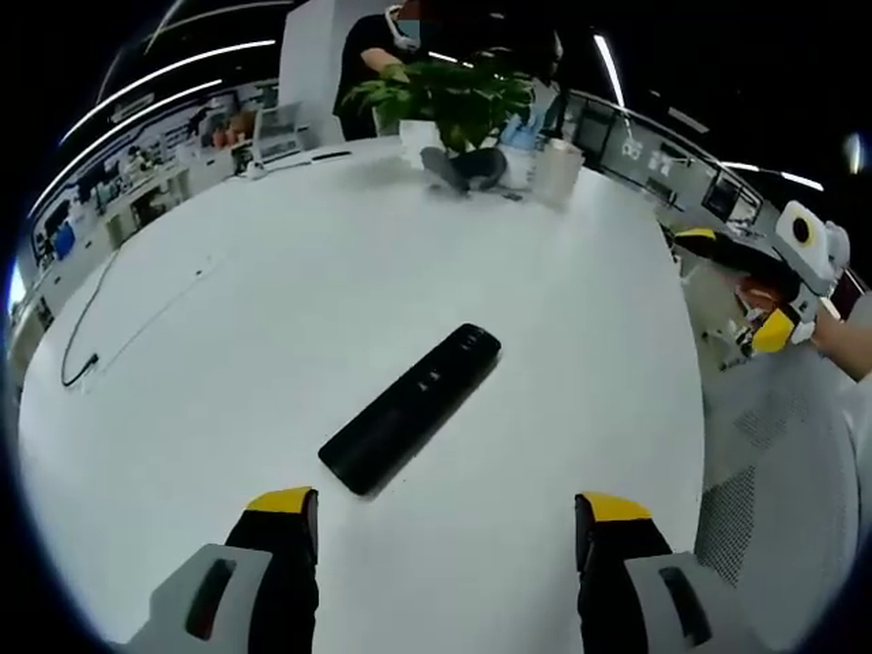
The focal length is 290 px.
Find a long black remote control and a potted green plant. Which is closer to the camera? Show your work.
Long black remote control: at (374, 443), depth: about 15.8 cm
Potted green plant: at (470, 105), depth: about 38.6 cm
Compare the depths: 15.8 < 38.6
Closer: long black remote control
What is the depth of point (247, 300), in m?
0.237
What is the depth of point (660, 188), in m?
3.972
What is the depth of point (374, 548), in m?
0.129
